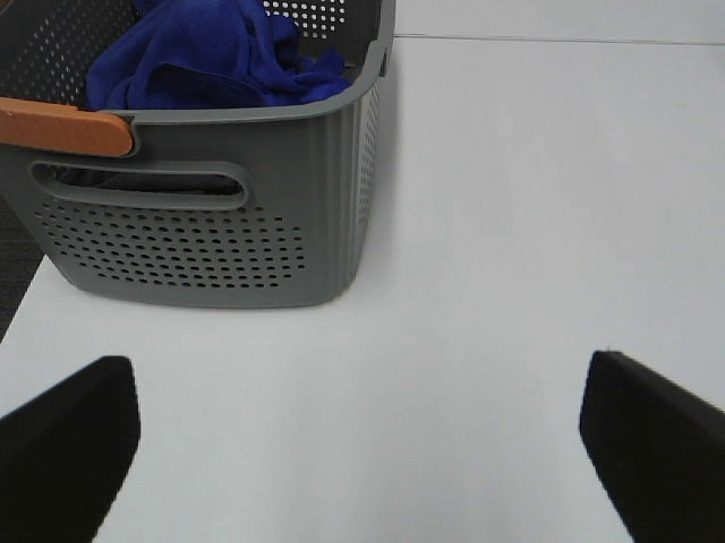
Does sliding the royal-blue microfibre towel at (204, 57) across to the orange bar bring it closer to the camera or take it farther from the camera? closer
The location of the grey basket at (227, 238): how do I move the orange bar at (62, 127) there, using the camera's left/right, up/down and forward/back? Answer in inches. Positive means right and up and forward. (2.4, -2.1, 3.1)
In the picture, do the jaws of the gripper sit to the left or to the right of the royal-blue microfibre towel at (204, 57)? right
